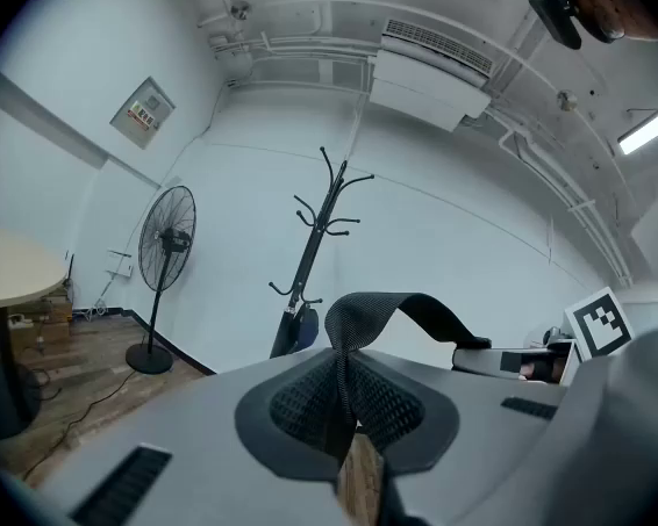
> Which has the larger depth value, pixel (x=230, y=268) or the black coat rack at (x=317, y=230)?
pixel (x=230, y=268)
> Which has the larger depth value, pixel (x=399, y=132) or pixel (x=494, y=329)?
pixel (x=399, y=132)
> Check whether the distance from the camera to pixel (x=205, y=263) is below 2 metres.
yes
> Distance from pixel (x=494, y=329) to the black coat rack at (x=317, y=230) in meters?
1.96
